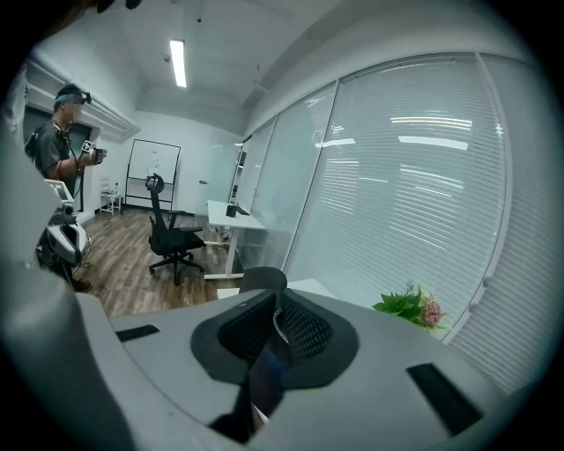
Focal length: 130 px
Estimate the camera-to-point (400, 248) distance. 0.494 m
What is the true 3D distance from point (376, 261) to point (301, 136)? 1.282 m
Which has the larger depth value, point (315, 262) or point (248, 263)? point (248, 263)
